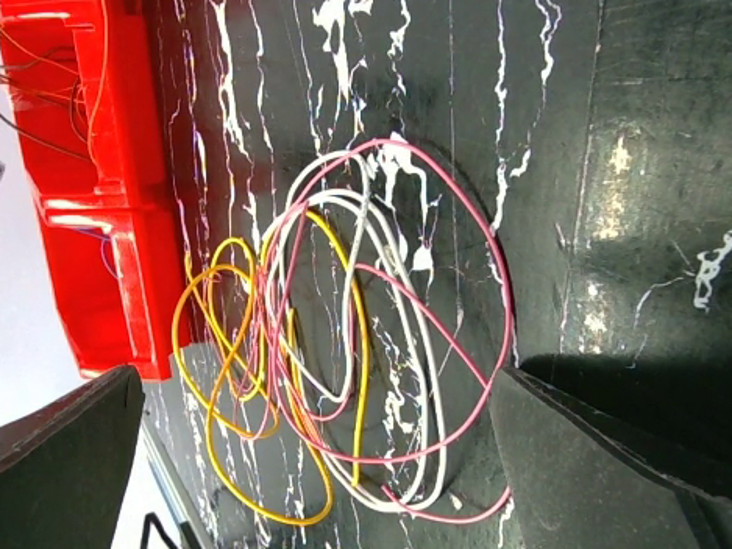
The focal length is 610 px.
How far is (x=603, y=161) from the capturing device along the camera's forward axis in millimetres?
118

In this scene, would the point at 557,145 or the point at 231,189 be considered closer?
the point at 557,145

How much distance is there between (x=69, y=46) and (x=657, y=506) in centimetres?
51.3

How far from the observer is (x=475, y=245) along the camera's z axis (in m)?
0.15

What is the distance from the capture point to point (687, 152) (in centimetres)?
10.4

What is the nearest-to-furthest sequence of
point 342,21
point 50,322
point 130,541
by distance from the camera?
point 342,21, point 50,322, point 130,541

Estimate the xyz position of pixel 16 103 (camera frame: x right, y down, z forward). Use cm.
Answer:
(-27.0, -13.2, 45.6)

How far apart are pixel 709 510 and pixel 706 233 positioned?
53 mm

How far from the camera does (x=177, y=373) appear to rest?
1.677ft

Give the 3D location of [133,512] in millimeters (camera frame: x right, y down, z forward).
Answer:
(-334, 342, 841)

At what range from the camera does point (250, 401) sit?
0.34 m

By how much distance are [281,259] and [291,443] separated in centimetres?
9.9

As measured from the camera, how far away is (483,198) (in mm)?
147

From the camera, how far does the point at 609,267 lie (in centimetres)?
12.1

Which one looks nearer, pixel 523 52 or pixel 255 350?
pixel 523 52

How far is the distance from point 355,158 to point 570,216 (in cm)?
8.3

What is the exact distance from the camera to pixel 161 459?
678 mm

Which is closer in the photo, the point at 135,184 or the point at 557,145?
the point at 557,145

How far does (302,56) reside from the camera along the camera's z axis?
209mm

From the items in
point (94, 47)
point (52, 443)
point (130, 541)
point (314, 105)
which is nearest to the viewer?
point (52, 443)

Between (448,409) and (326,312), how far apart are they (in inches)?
2.83

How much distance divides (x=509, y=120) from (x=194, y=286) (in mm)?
287

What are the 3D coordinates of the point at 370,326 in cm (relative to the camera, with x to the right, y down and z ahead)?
(0.1, 1.8, 20.7)
